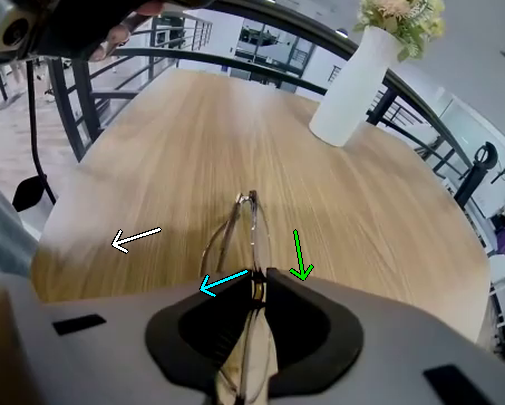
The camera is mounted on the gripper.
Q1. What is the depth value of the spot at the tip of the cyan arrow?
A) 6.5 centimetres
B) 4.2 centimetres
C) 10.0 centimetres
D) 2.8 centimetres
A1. A

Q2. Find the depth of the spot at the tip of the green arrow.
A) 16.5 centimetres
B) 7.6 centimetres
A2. B

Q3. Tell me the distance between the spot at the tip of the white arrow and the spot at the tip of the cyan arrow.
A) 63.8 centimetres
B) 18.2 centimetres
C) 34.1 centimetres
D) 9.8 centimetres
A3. D

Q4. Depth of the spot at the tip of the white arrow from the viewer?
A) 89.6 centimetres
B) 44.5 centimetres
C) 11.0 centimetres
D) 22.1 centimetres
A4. C

